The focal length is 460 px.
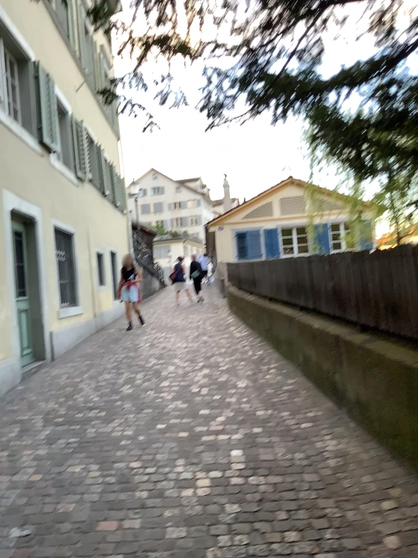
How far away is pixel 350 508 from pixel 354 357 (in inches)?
54.3

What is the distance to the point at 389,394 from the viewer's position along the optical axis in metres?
3.00

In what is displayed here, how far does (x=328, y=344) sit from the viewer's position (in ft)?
14.2

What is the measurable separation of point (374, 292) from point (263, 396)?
5.57 feet

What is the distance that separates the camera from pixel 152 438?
3.58 meters

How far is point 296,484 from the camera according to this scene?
2.77 metres

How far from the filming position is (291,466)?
300 cm

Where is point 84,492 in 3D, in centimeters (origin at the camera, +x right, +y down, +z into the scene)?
(-74, 132, 279)

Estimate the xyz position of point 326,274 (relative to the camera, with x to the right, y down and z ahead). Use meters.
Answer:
(1.14, 0.02, 4.46)

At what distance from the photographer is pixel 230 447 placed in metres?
3.36

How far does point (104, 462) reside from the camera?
10.5 feet

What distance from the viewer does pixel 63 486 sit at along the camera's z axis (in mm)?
2887

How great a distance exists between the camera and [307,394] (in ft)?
14.8

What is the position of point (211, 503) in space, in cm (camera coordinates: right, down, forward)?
(2, 129, 260)

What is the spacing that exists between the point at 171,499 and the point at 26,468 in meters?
1.14
